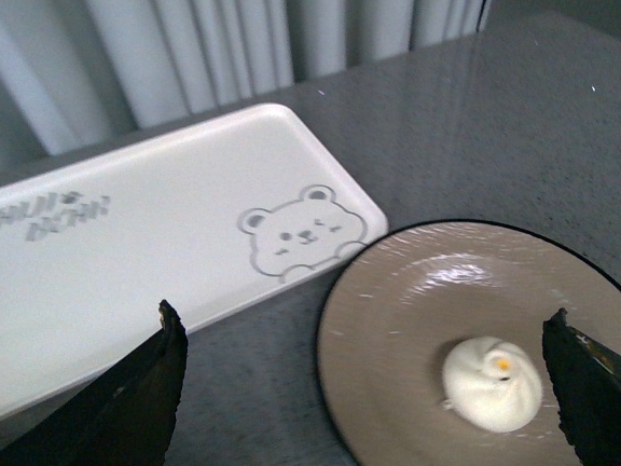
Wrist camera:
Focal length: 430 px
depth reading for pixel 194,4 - 481 millimeters
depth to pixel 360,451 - 232 millimeters
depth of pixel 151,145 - 521 millimeters
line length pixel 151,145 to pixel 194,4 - 164 millimeters
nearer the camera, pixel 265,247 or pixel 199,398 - Pixel 199,398
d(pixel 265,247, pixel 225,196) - 90 millimeters
